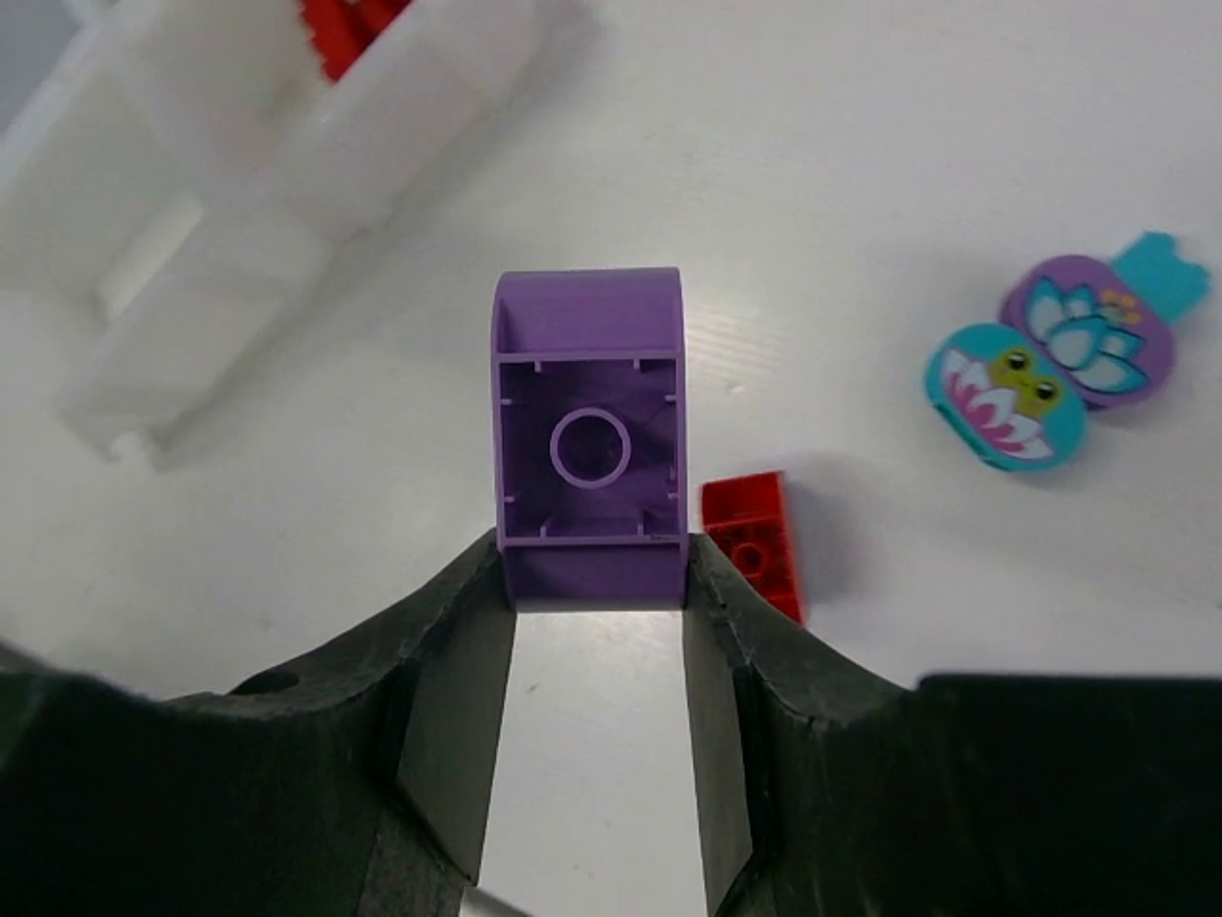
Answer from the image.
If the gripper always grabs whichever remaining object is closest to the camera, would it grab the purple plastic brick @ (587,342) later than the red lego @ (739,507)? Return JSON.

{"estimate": "no"}

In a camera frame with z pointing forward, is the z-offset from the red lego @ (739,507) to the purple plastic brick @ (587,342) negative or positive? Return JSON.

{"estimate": "negative"}

